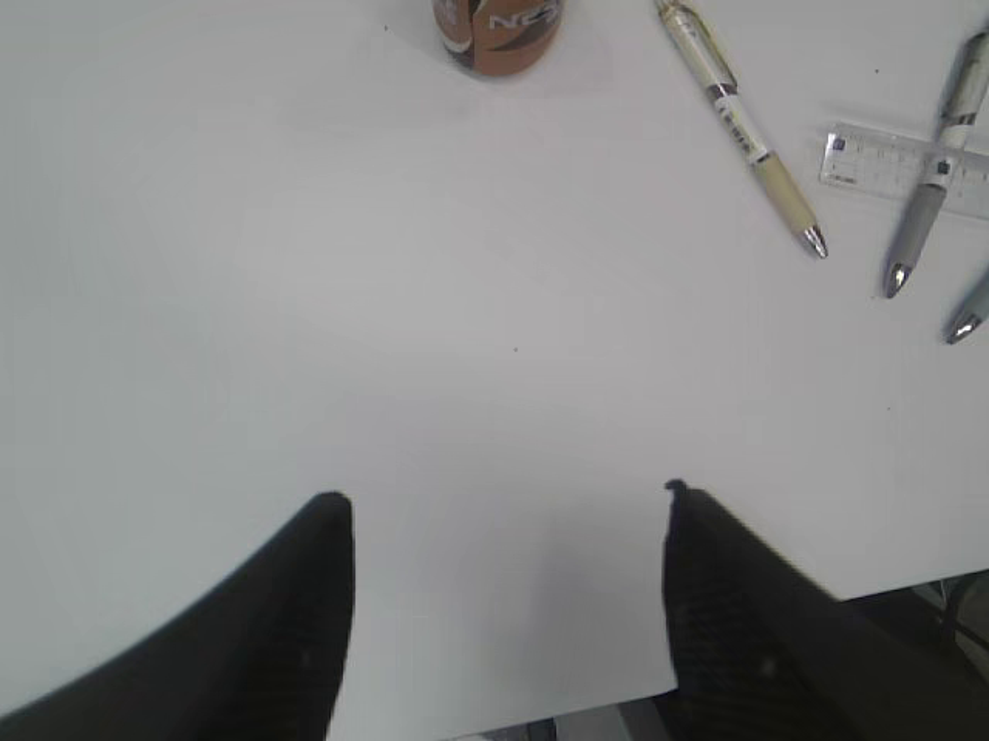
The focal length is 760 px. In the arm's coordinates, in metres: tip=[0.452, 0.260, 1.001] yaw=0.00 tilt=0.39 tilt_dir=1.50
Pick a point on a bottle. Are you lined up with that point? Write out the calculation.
Bottle: pixel (496, 37)
Spot straight below the gripper: (488, 425)
Error right in the picture ≈ 0.002 m
Error up in the picture ≈ 0.162 m
Picture right, in the arm's axes = (cos(yaw), sin(yaw)) = (cos(0.00), sin(0.00)) = (1.000, 0.000)
Picture up, in the arm's axes = (-sin(yaw), cos(yaw)) = (0.000, 1.000)
Move = error right × picture right + error up × picture up = 0.002 × (1.000, 0.000) + 0.162 × (0.000, 1.000) = (0.002, 0.162) m
New position = tip + move = (0.452, 0.260) + (0.002, 0.162) = (0.454, 0.422) m
Length of the move = √(0.002² + 0.162²) = 0.162 m
Lined up (within 0.02 m)? 0.162 ≥ 0.02, so no
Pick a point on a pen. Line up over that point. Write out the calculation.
Pen: pixel (688, 31)
Spot straight below the gripper: (488, 425)
Error right in the picture ≈ 0.091 m
Error up in the picture ≈ 0.183 m
Picture right, in the arm's axes = (cos(yaw), sin(yaw)) = (cos(0.00), sin(0.00)) = (1.000, 0.000)
Picture up, in the arm's axes = (-sin(yaw), cos(yaw)) = (0.000, 1.000)
Move = error right × picture right + error up × picture up = 0.091 × (1.000, 0.000) + 0.183 × (0.000, 1.000) = (0.091, 0.183) m
New position = tip + move = (0.452, 0.260) + (0.091, 0.183) = (0.543, 0.443) m
Length of the move = √(0.091² + 0.183²) = 0.204 m
Lined up already (within 0.02 m)? 0.204 ≥ 0.02, so no
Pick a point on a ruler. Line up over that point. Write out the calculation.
Ruler: pixel (867, 161)
Spot straight below the gripper: (488, 425)
Error right in the picture ≈ 0.178 m
Error up in the picture ≈ 0.126 m
Picture right, in the arm's axes = (cos(yaw), sin(yaw)) = (cos(0.00), sin(0.00)) = (1.000, 0.000)
Picture up, in the arm's axes = (-sin(yaw), cos(yaw)) = (0.000, 1.000)
Move = error right × picture right + error up × picture up = 0.178 × (1.000, 0.000) + 0.126 × (0.000, 1.000) = (0.178, 0.126) m
New position = tip + move = (0.452, 0.260) + (0.178, 0.126) = (0.630, 0.386) m
Length of the move = √(0.178² + 0.126²) = 0.218 m
Lined up already (within 0.02 m)? 0.218 ≥ 0.02, so no
